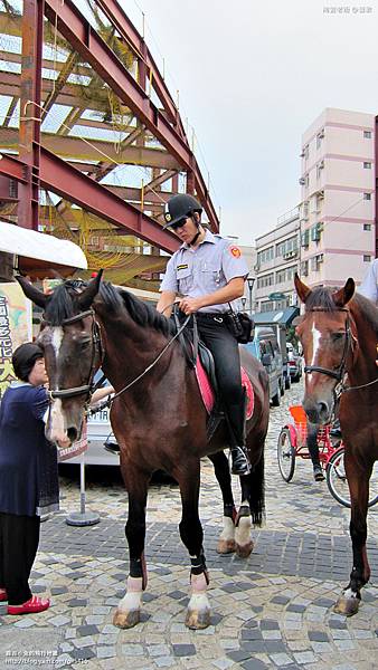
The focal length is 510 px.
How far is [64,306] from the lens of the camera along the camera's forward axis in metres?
3.02

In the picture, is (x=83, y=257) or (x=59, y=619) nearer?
(x=59, y=619)

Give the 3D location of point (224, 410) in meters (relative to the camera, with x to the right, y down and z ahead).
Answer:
(0.29, 0.62, 4.22)

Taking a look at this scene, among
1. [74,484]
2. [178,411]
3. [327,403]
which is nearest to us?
[327,403]

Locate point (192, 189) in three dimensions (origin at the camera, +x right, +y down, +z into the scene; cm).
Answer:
(13, -500, 1755)

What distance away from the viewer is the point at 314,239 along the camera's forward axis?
5525 cm

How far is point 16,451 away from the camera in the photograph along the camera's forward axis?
12.7 feet

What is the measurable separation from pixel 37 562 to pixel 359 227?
179 feet

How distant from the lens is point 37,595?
4172mm

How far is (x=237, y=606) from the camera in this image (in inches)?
156

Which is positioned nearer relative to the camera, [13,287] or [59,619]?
[59,619]

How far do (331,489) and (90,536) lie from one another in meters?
3.20

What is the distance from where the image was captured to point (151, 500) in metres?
6.94

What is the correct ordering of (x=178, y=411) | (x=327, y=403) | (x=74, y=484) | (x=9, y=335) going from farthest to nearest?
1. (x=74, y=484)
2. (x=9, y=335)
3. (x=178, y=411)
4. (x=327, y=403)

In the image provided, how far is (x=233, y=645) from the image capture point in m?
3.41

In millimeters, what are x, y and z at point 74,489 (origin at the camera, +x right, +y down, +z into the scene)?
(-1689, 2282, 7547)

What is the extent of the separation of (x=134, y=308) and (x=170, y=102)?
16.2 m

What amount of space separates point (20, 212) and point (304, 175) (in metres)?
56.0

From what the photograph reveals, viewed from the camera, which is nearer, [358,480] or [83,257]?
[358,480]

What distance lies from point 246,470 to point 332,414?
4.54 ft

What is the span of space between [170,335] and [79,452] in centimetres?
217

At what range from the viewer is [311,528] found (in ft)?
19.2

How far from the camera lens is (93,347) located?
3.14m
